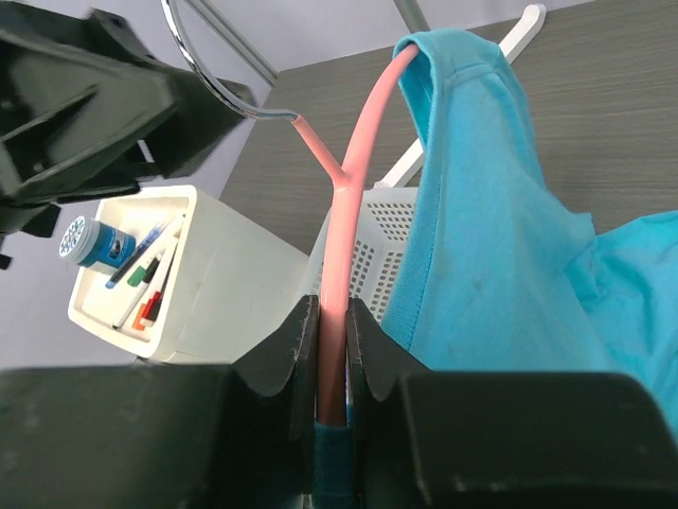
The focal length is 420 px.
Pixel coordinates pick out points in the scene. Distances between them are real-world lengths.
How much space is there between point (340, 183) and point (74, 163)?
11.5cm

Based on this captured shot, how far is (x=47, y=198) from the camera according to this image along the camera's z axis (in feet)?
0.608

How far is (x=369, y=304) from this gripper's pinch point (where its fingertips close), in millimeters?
456

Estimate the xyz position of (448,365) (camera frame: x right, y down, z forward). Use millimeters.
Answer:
(45, 46, 173)

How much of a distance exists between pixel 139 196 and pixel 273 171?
36.9 cm

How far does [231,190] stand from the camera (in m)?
0.956

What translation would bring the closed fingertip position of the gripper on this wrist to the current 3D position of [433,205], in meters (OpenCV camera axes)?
(0.046, -0.040, 0.041)

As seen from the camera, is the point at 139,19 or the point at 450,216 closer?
the point at 450,216

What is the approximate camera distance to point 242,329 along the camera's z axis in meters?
0.510

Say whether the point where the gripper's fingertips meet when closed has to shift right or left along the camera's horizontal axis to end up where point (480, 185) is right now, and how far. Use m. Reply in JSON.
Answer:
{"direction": "right", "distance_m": 0.075}

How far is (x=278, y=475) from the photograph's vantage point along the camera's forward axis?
62 millimetres

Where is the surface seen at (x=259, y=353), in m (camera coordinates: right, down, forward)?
(-0.018, 0.022, 0.090)

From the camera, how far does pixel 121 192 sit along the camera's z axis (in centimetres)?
22.5

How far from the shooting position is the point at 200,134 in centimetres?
21.3

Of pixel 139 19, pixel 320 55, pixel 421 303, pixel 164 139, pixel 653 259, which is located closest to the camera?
pixel 421 303

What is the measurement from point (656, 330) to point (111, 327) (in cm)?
58.5

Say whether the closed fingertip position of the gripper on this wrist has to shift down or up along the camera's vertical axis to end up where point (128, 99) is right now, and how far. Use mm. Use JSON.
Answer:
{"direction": "up", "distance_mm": 78}

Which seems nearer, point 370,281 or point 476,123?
point 476,123

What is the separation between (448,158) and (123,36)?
0.633 feet

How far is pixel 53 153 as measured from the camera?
180 mm

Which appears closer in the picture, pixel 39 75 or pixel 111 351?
pixel 39 75

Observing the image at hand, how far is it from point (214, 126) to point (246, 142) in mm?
835

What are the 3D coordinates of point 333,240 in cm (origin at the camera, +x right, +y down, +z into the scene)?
(-0.2, -0.4, 13.4)

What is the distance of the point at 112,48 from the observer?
22.1cm

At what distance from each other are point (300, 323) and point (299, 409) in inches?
1.65

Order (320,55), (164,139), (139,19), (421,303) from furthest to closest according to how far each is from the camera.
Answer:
(320,55)
(139,19)
(164,139)
(421,303)

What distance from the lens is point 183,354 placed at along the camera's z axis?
1.494 feet
